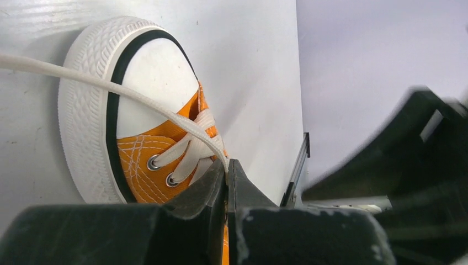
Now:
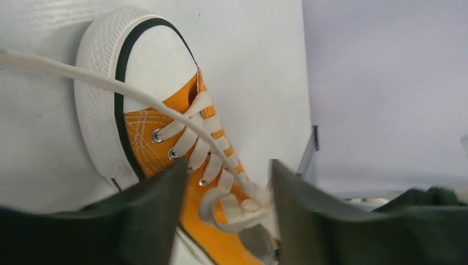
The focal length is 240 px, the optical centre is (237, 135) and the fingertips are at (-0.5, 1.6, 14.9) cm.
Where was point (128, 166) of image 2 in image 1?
[121, 197]
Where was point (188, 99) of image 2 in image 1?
[189, 119]
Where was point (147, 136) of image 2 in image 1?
[143, 163]
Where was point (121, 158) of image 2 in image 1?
[113, 189]
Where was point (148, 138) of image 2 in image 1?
[144, 165]
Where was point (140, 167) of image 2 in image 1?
[134, 197]
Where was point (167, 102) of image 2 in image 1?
[166, 124]
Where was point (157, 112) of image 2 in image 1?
[155, 136]
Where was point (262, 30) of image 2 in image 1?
[260, 39]
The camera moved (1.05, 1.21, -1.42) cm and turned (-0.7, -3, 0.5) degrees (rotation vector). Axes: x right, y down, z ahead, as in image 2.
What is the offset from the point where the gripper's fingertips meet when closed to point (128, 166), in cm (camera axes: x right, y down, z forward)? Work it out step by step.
In image 1: (121, 197)
Lens distortion: small
With the camera's turn undone = (121, 197) rotated by (0.7, 3, -0.5) degrees = (137, 193)
Shift in y = 193 − 166 = 27 px
Pixels from centre = 193 − 135 = 58 px
Depth = (focal length × move down − pixels from centre × move ahead) ÷ shift = (240 × 1.21 − 58 × (-1.42)) ÷ 27 = (290.4 − (-82.36)) ÷ 27 = 372.76 ÷ 27 = 13.8 cm
Right of the camera = (x − centre x) × depth ÷ focal length = (128 − 237) × 13.8 ÷ 240 = -6.3 cm
Down from the camera = (y − centre y) × depth ÷ focal length = (166 − 135) × 13.8 ÷ 240 = 1.8 cm
From the fingertips = (right, down, depth) − fingertips = (-6.3, 1.8, 13.8) − (-0.5, 1.6, 14.9) = (-5.8, 0.2, -1.1) cm
Would the fingertips close on that exact spot? no
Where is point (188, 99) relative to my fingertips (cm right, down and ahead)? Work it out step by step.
In image 1: (189, 119)
Lens distortion: small
With the camera's turn undone = (189, 119) rotated by (0.7, 3, -0.5) degrees = (202, 117)
Shift in y = 117 − 99 = 18 px
Pixels from centre = 117 − 135 = -18 px
Depth = (focal length × move down − pixels from centre × move ahead) ÷ shift = (240 × 1.21 − (-18) × (-1.42)) ÷ 18 = (290.4 − 25.56) ÷ 18 = 264.84 ÷ 18 = 14.7 cm
Right of the camera = (x − centre x) × depth ÷ focal length = (188 − 237) × 14.7 ÷ 240 = -3.0 cm
Down from the camera = (y − centre y) × depth ÷ focal length = (99 − 135) × 14.7 ÷ 240 = -2.2 cm
From the fingertips = (right, down, depth) − fingertips = (-3.0, -2.2, 14.7) − (-0.5, 1.6, 14.9) = (-2.5, -3.8, -0.2) cm
Would the fingertips close on that exact spot? no
